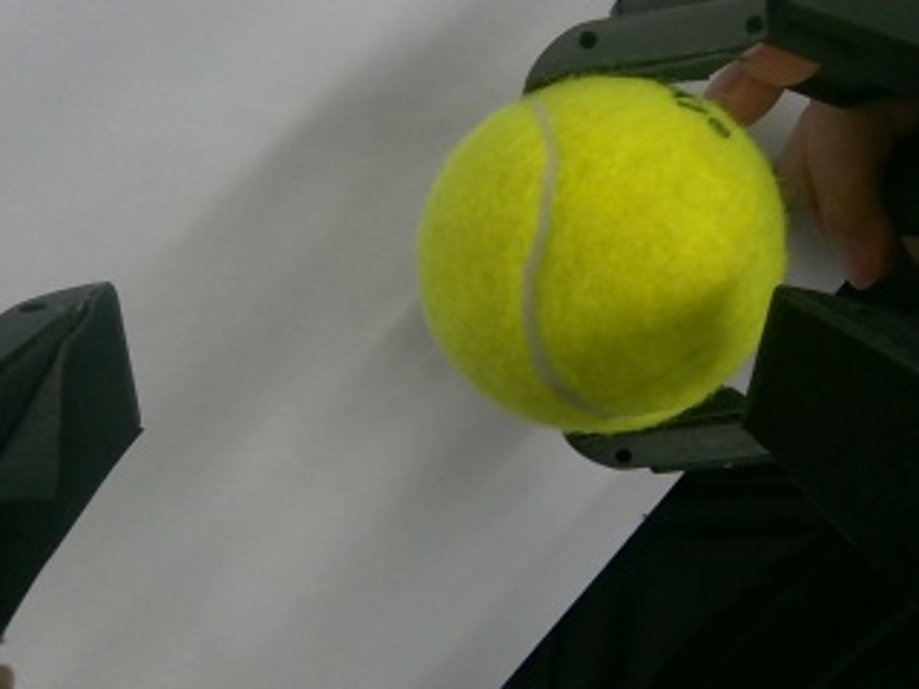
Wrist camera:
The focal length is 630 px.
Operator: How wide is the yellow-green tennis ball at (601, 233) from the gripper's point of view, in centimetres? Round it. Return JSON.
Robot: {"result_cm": 6}
